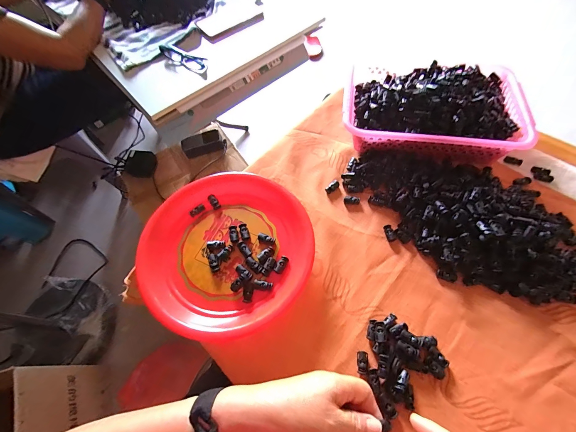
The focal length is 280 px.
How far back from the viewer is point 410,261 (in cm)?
43.7

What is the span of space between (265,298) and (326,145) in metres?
0.317

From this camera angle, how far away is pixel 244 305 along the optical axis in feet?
1.319

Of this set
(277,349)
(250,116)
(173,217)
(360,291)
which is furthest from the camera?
(250,116)

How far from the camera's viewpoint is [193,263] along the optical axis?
43.0cm

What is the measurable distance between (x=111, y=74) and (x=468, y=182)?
81.8 centimetres

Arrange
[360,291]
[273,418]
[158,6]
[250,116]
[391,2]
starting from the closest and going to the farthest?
1. [273,418]
2. [360,291]
3. [158,6]
4. [250,116]
5. [391,2]

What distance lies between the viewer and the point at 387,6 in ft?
5.709

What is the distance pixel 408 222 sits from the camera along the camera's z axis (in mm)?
462

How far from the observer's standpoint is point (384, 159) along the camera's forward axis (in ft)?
1.666

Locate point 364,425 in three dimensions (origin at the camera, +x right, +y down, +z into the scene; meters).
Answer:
(0.073, 0.200, 0.270)

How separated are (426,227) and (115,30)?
36.46 inches

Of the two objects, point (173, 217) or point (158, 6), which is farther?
point (158, 6)

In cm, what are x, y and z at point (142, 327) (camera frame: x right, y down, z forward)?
(-48.1, 37.1, 93.8)

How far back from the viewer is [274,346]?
37.9 cm

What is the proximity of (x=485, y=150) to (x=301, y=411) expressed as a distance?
484 millimetres

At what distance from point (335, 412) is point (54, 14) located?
1.281 m

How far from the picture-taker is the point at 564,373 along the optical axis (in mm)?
357

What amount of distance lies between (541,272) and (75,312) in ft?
3.818

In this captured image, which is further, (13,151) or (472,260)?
(13,151)

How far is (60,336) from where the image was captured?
2.783 ft

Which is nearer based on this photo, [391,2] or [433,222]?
[433,222]

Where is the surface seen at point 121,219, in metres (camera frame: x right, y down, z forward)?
(-0.624, 0.015, 1.062)
